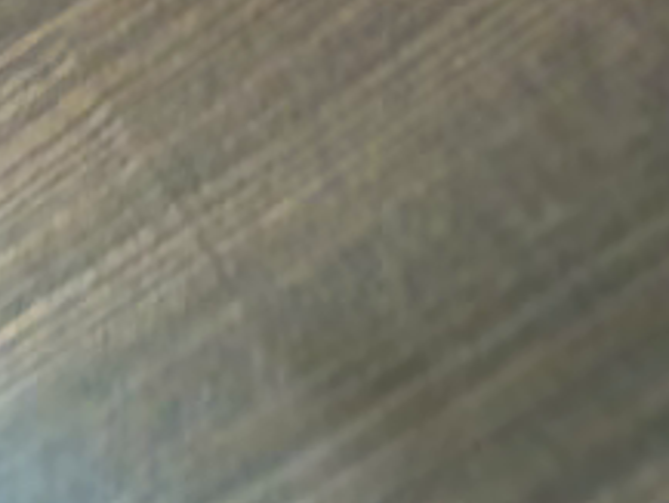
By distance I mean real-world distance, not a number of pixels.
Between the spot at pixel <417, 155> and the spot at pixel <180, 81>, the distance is 4.3 cm.
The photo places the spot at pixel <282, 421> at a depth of 15.7 cm.
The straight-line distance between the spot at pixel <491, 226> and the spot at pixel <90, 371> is 6.9 cm.
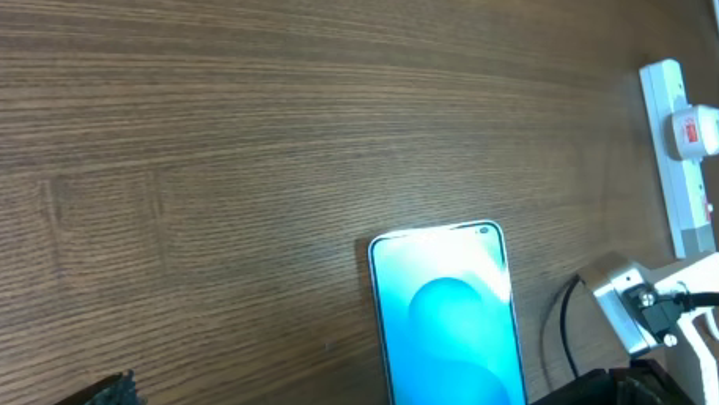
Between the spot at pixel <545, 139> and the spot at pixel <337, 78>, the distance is 19.0 cm.
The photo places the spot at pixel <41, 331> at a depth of 18.2 cm.
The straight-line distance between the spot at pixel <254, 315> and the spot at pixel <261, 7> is 15.1 cm.
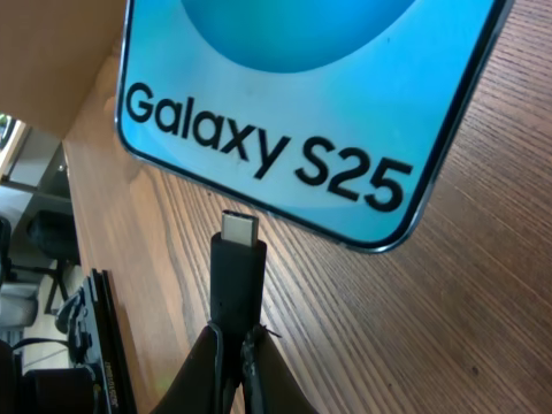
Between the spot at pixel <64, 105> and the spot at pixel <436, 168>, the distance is 75.6 cm.
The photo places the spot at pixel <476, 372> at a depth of 17.6 cm.
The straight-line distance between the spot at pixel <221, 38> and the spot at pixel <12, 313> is 313.5 cm.
